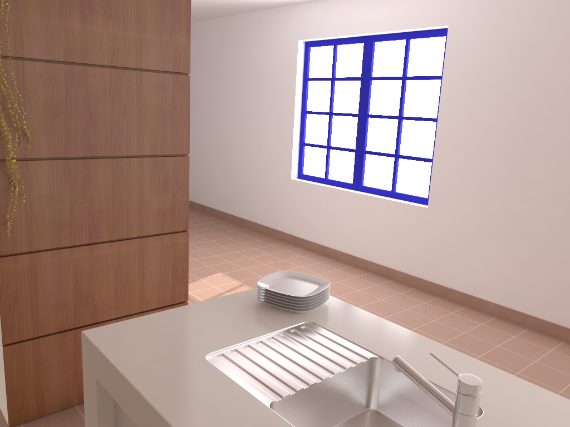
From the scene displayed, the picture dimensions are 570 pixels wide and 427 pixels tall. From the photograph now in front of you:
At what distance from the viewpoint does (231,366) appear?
130 centimetres

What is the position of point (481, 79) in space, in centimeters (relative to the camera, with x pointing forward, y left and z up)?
(364, -145, 99)

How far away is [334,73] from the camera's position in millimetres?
4865

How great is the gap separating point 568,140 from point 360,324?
2.46 metres

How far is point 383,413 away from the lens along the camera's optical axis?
4.55 feet

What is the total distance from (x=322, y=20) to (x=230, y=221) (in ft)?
8.89

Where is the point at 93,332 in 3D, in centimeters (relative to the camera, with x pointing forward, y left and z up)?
(143, 55, -35)

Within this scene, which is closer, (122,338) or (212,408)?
(212,408)

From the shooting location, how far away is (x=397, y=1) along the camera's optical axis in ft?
13.5

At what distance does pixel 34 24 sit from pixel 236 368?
1.60 metres

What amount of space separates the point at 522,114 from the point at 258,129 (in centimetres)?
300

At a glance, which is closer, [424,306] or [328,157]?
[424,306]

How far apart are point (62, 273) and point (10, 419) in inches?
26.9

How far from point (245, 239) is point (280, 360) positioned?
4.19 m

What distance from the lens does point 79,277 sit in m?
2.28

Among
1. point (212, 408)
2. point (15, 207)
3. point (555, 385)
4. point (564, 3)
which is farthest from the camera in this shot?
point (564, 3)

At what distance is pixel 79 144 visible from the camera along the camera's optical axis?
7.11ft

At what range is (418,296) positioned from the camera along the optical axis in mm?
4054

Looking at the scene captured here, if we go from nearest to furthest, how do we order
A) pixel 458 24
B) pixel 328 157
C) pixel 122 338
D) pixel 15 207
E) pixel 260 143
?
pixel 122 338 < pixel 15 207 < pixel 458 24 < pixel 328 157 < pixel 260 143

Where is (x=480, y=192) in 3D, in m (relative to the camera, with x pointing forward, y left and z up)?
(3.73, -1.48, 0.16)

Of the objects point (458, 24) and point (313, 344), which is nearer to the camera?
point (313, 344)

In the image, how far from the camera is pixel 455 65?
12.4 feet

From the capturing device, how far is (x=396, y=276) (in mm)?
4390
